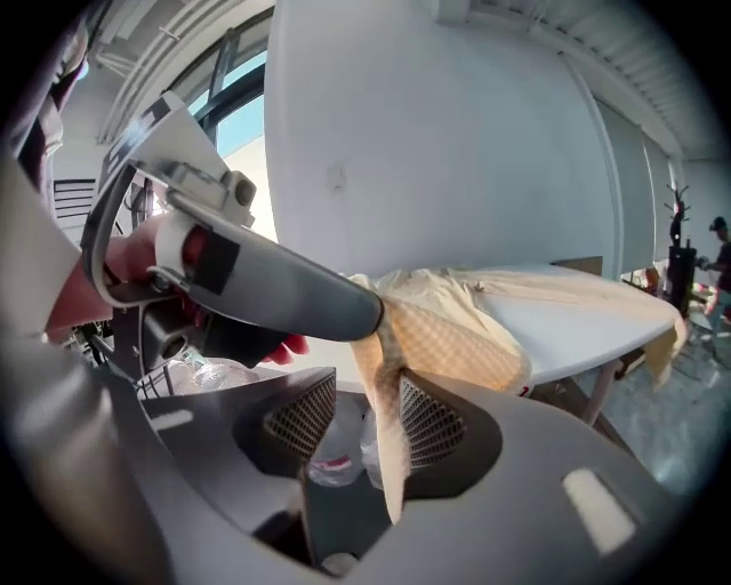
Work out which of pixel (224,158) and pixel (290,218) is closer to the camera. Checking pixel (224,158) against pixel (290,218), the one with less depth is pixel (290,218).
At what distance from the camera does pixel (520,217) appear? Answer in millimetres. From the lens, pixel (520,217) is about 654 millimeters away.
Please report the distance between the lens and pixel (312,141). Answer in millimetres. Looking through the camera, pixel (312,141) is about 695 millimeters away.
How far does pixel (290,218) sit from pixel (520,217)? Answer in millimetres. The estimated distance from pixel (290,218) to pixel (520,217) is 1161 millimeters.
